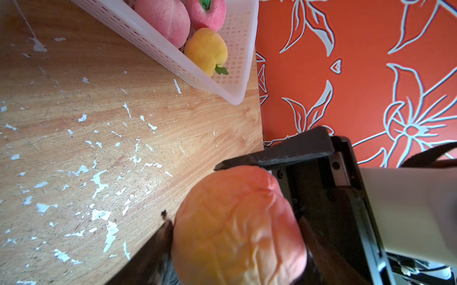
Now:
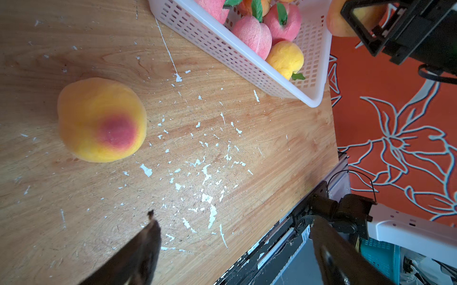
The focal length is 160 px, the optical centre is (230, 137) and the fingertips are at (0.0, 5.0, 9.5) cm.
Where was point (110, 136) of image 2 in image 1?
out of view
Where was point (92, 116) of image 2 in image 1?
out of view
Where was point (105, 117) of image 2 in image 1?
out of view
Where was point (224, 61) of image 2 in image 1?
[125, 35]
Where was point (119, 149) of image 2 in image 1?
out of view
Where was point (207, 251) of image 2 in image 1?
[101, 282]
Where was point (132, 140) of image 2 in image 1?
out of view
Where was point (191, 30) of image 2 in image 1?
out of view
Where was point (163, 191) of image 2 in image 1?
[8, 220]
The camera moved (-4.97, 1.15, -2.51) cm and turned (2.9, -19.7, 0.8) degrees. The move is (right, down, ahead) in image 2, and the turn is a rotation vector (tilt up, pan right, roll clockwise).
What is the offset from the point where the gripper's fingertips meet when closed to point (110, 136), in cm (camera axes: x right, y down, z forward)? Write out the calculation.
Same point in image 1: out of view, so can't triangulate
Depth by eye ~ 14.6 cm
Right of the camera ~ -11.1 cm
Down from the camera ~ -0.1 cm
From the fingertips = (right, down, depth) - fingertips = (-11.1, -0.1, 14.6) - (0.0, 5.0, 9.5) = (-11.1, -5.1, 5.1) cm
Between the fingers? no
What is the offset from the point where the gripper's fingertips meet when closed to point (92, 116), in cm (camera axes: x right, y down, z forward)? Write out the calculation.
Same point in image 1: out of view, so can't triangulate
Depth by eye ~ 13.6 cm
Right of the camera = (x - centre x) * depth / focal length = (92 - 230) * 13.6 / 160 = -11.7 cm
Down from the camera = (y - centre y) * depth / focal length = (116 - 137) * 13.6 / 160 = -1.8 cm
From the fingertips = (right, down, depth) - fingertips = (-11.7, -1.8, 13.6) - (0.0, 5.0, 9.5) = (-11.7, -6.8, 4.1) cm
Between the fingers? no
